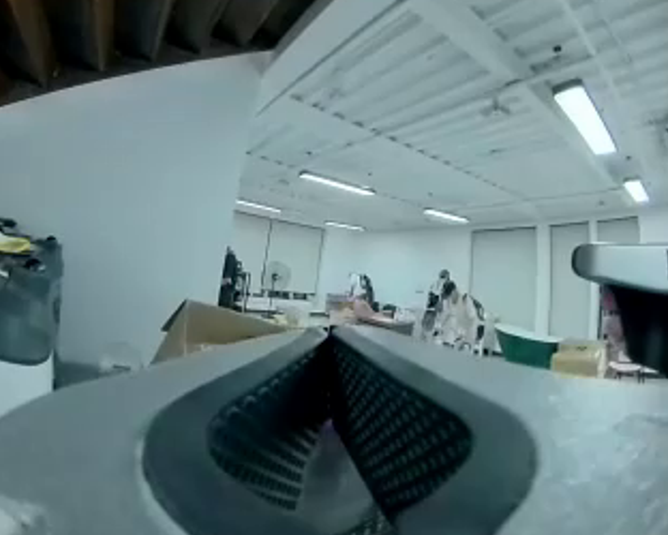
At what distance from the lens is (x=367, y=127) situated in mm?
3046

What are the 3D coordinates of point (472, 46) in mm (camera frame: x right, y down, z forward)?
(784, -1177, 1408)

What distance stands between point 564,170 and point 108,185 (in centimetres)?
459.3

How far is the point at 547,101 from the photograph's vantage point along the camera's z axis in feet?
6.18

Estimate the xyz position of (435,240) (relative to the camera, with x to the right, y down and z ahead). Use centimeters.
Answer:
(192.4, -45.5, 602.3)

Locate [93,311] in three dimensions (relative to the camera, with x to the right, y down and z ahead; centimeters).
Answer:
(-122.3, 29.1, 149.8)

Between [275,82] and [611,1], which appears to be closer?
[611,1]

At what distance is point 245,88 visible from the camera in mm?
1765

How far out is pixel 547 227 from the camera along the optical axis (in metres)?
5.28

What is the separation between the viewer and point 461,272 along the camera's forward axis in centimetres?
586.4

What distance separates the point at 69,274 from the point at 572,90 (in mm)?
2926

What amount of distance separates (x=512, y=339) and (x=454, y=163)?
11.444 ft

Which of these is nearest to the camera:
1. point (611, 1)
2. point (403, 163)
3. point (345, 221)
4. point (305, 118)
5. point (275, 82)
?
point (611, 1)

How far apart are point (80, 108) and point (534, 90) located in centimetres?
275.8

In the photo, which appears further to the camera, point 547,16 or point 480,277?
point 480,277

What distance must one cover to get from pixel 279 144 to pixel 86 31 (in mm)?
3093

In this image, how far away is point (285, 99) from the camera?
8.420ft

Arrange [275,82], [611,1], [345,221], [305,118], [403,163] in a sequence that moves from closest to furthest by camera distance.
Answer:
[611,1] < [275,82] < [305,118] < [403,163] < [345,221]

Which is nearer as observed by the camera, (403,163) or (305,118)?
(305,118)

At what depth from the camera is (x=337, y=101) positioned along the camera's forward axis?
2.62 m

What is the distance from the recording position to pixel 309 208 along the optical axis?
5367 mm

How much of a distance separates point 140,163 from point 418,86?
2.06 m

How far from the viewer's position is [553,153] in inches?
117.91
